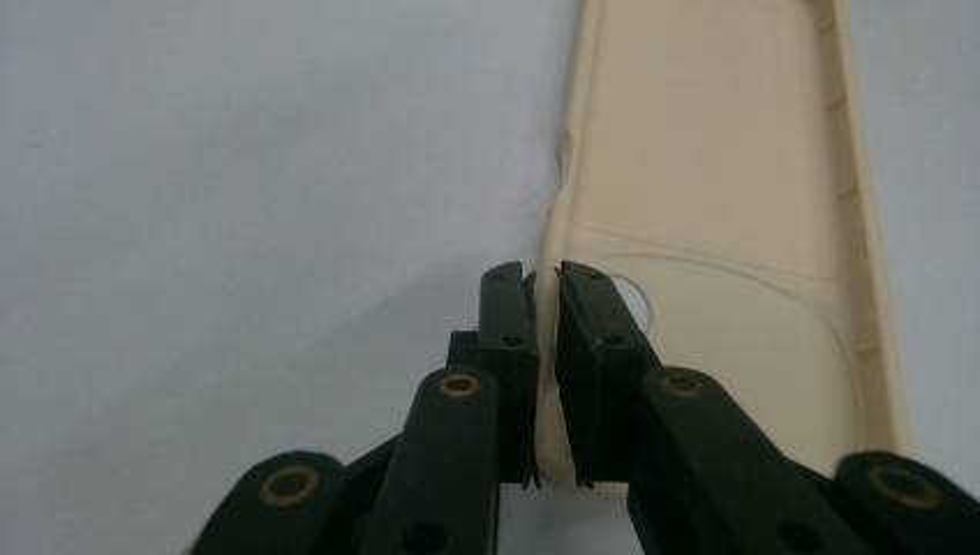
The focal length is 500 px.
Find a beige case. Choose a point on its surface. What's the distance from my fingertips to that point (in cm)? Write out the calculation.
Where the fingertips would meet: at (533, 310), depth ≈ 11.4 cm
Beige case: at (713, 206), depth ≈ 12.1 cm
Forward = object depth - fingertip depth = 12.1 - 11.4 = 0.7 cm
Right of the fingertips ≈ 4.4 cm
Down from the fingertips ≈ -2.5 cm
Distance = √(forward² + right² + down²) = √(0.7² + 4.4² + (-2.5)²) = 5.1 cm
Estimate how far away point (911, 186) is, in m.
0.144
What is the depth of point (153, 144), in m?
0.119
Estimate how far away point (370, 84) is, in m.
0.133
